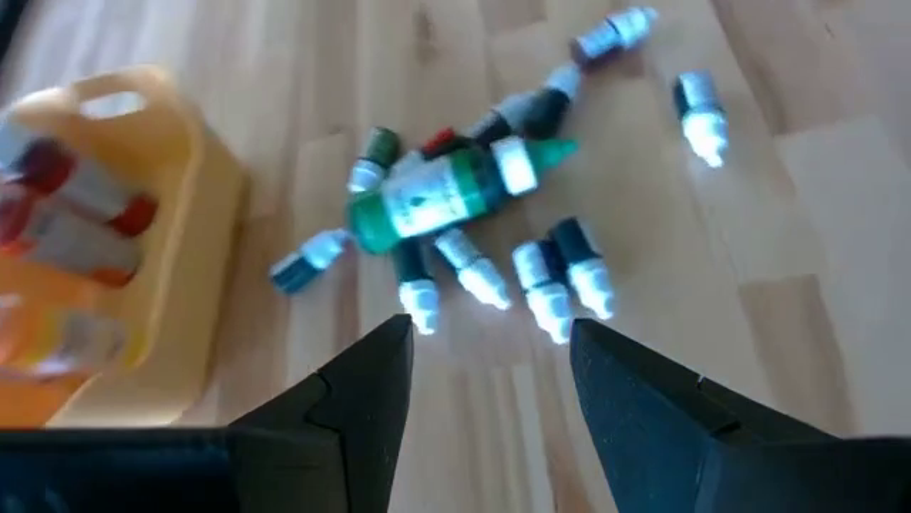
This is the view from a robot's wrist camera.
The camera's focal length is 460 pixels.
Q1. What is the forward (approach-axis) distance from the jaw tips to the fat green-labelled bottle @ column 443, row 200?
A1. about 136 millimetres

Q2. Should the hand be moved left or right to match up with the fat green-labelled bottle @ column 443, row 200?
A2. left

